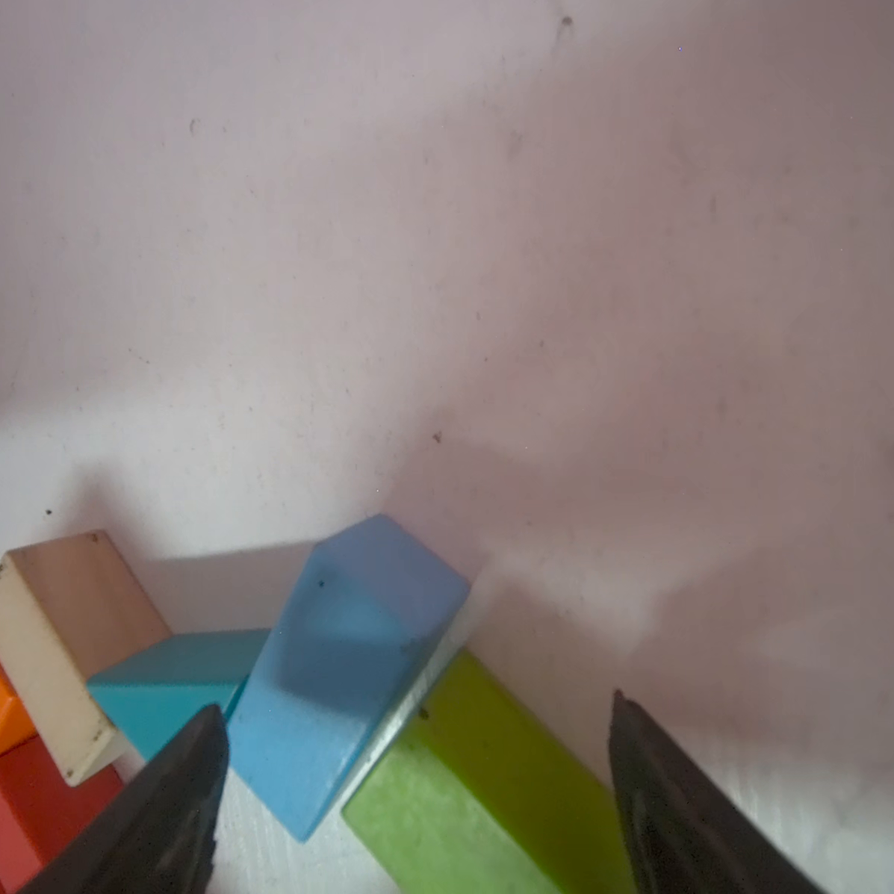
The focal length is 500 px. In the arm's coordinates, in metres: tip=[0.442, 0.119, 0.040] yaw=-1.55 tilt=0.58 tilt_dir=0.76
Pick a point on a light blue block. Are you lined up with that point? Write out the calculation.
Light blue block: at (375, 603)
Going straight down, the gripper lands at: (445, 708)
Error right in the picture ≈ -0.012 m
Error up in the picture ≈ 0.022 m
Picture right, in the arm's axes = (cos(yaw), sin(yaw)) = (cos(-1.55), sin(-1.55)) = (0.021, -1.000)
Picture up, in the arm's axes = (-sin(yaw), cos(yaw)) = (1.000, 0.021)
Move = error right × picture right + error up × picture up = -0.012 × (0.021, -1.000) + 0.022 × (1.000, 0.021) = (0.022, 0.012) m
New position = tip + move = (0.442, 0.119) + (0.022, 0.012) = (0.464, 0.131) m
Distance to move = √(0.022² + 0.012²) = 0.025 m
Lined up (within 0.02 m)? 0.025 ≥ 0.02, so no
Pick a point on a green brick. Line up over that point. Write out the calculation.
Green brick: at (479, 811)
Going straight down, the gripper lands at: (445, 708)
Error right in the picture ≈ 0.009 m
Error up in the picture ≈ -0.014 m
Picture right, in the arm's axes = (cos(yaw), sin(yaw)) = (cos(-1.55), sin(-1.55)) = (0.021, -1.000)
Picture up, in the arm's axes = (-sin(yaw), cos(yaw)) = (1.000, 0.021)
Move = error right × picture right + error up × picture up = 0.009 × (0.021, -1.000) + (-0.014) × (1.000, 0.021) = (-0.014, -0.009) m
New position = tip + move = (0.442, 0.119) + (-0.014, -0.009) = (0.428, 0.110) m
Distance to move = √((-0.014)² + (-0.009)²) = 0.017 m
Lined up before the move (within 0.02 m)? 0.017 < 0.02, so yes
